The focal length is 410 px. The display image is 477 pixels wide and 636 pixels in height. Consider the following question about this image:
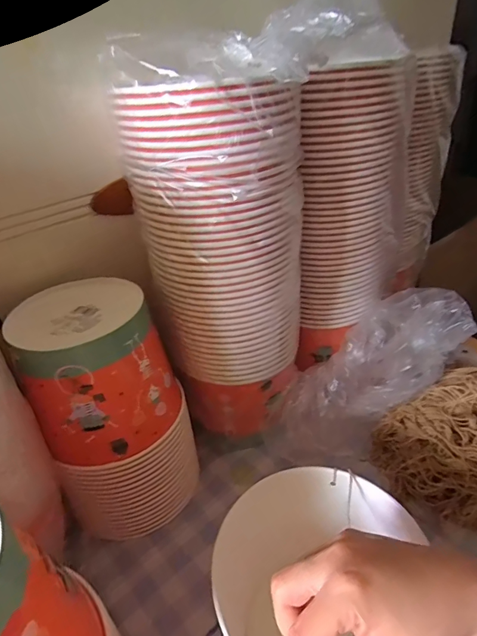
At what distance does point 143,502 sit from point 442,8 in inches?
39.88

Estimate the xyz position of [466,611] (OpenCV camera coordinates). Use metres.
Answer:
(0.118, 0.152, 0.211)

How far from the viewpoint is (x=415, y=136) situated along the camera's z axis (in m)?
0.542

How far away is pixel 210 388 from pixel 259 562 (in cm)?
20.6

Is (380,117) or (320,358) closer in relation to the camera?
(380,117)

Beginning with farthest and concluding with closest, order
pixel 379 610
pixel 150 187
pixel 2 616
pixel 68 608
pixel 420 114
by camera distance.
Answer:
pixel 420 114 > pixel 150 187 > pixel 68 608 > pixel 379 610 > pixel 2 616

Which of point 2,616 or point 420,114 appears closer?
point 2,616

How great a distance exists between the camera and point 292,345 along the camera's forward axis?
0.482 m

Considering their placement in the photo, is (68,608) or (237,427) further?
(237,427)

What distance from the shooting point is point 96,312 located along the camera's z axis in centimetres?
40.2

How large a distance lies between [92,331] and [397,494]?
0.385 meters

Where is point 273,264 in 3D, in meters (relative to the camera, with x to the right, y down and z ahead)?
(0.035, -0.053, 0.406)

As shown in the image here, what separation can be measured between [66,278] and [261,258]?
246 mm

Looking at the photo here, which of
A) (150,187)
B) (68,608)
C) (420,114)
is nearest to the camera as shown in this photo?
(68,608)

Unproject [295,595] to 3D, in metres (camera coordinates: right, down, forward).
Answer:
(0.033, 0.159, 0.232)

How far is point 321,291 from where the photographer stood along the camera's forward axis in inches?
20.25

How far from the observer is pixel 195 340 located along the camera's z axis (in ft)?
1.470

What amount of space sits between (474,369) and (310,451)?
25.6 centimetres

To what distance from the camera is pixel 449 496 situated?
444mm

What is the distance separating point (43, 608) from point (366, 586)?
173 mm

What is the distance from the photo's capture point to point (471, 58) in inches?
70.89

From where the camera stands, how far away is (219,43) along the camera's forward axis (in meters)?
0.348

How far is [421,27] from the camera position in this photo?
2.848 feet
